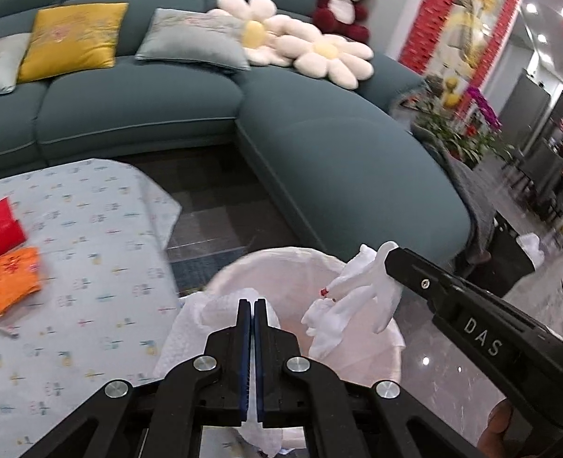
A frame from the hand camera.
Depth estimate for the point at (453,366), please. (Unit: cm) That's 88.0 cm.
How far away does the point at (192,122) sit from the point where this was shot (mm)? Its depth is about 859 mm.
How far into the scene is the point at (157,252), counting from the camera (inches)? Its depth is about 13.6 in.
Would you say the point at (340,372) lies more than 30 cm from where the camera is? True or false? true
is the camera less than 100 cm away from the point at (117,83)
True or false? true
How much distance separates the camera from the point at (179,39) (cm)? It's about 83.9 cm away.
